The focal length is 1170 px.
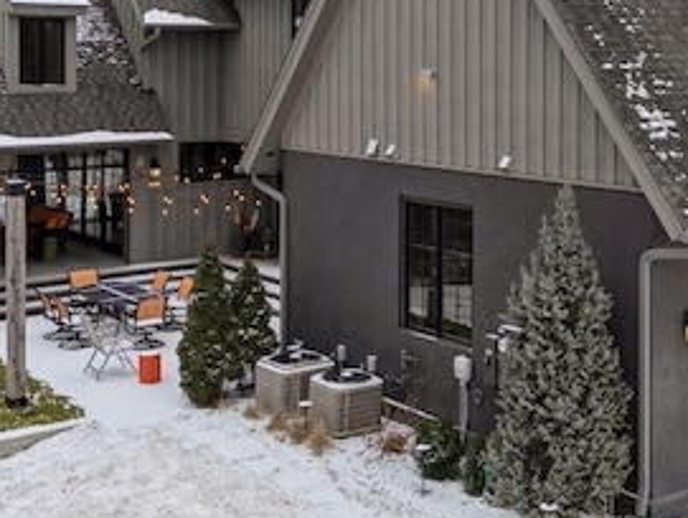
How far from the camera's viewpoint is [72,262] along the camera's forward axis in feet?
72.8

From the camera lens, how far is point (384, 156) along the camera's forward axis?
1276 cm

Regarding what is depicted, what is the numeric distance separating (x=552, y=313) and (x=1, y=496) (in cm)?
581

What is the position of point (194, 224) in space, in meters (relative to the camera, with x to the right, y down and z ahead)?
(-2.76, -0.65, 22.79)

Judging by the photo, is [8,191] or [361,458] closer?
[361,458]

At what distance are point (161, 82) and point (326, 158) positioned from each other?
30.2 ft

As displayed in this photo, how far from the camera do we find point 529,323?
9.46m

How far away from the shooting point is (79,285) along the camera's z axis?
1943 centimetres

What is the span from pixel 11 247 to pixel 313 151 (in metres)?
3.73

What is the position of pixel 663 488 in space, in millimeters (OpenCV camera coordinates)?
(2709, 1960, 9723)

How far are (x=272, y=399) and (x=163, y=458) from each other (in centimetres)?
150

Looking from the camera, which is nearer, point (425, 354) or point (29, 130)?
point (425, 354)

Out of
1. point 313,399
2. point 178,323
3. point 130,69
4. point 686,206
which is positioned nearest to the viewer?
point 686,206

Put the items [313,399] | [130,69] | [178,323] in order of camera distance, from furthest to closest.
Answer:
[130,69]
[178,323]
[313,399]

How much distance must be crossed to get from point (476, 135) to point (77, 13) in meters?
11.4

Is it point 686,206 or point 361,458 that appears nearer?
point 686,206

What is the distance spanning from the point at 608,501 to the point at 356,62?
5.94m

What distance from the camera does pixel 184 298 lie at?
1946cm

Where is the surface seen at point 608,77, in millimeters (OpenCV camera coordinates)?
(2191, -1515, 9559)

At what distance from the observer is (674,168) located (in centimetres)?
917

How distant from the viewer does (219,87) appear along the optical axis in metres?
23.0

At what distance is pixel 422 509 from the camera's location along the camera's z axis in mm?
10469

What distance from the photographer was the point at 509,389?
9.52m
